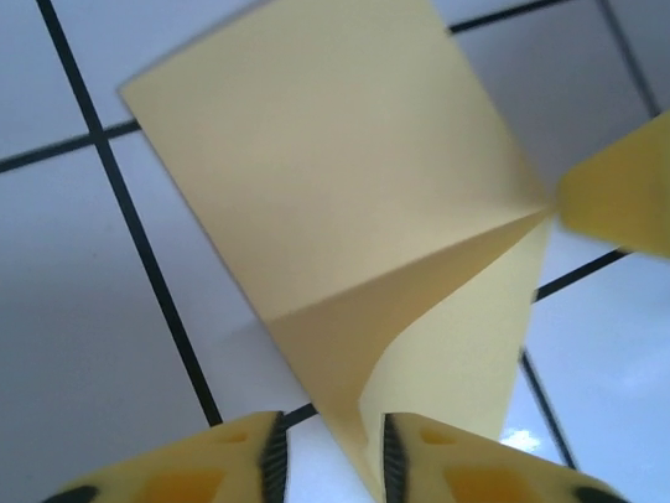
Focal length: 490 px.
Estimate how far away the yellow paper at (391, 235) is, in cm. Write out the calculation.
True size ≈ 15.7 cm
Edges: (253, 12), (502, 415)
Size in pixels = √((502 - 253)² + (415 - 12)²) = 474 px
Depth = focal length · true size / size in pixels = 490 · 15.7 / 474 = 16.2 cm
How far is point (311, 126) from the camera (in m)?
0.161
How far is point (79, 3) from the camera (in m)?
0.150
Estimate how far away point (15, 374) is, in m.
0.132
